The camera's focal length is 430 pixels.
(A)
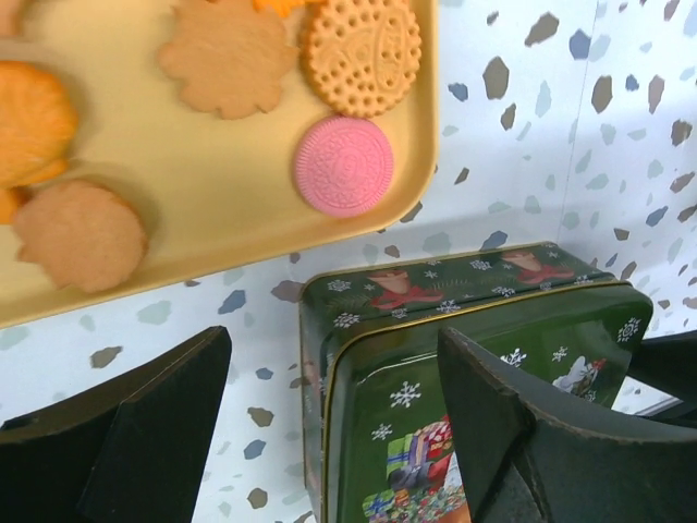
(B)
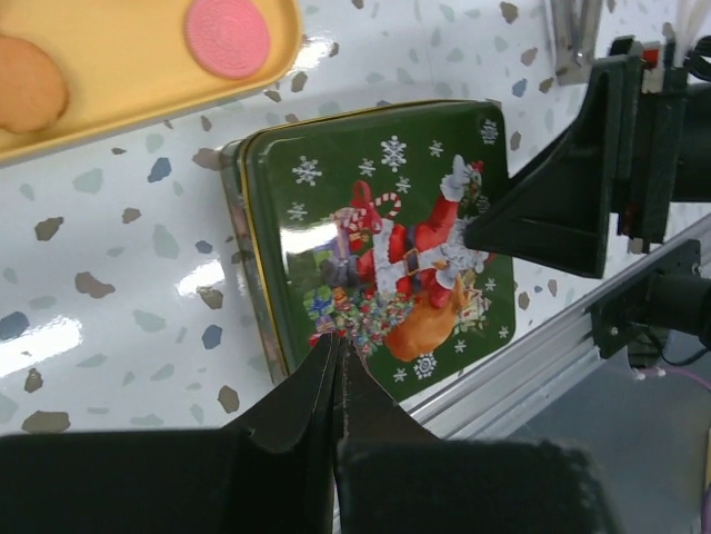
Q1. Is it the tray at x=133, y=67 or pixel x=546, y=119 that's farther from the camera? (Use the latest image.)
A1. Pixel x=546, y=119, it's more distant.

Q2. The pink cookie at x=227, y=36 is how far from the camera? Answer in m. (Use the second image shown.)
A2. Maybe 0.233 metres.

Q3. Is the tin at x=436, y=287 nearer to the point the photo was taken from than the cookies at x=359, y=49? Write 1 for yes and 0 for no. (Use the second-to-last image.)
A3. 0

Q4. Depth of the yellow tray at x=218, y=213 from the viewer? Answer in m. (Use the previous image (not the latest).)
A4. 0.179 metres, roughly.

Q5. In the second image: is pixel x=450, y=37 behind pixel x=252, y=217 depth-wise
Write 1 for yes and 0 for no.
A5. 1

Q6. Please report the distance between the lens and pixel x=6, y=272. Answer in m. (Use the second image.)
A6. The depth is 0.214 metres.

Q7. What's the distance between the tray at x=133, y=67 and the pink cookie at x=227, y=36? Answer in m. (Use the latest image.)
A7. Around 0.051 metres, point to point.

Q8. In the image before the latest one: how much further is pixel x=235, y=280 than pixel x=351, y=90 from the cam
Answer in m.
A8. Roughly 0.034 metres.

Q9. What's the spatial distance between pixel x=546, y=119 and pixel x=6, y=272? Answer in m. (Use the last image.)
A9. Roughly 0.397 metres.

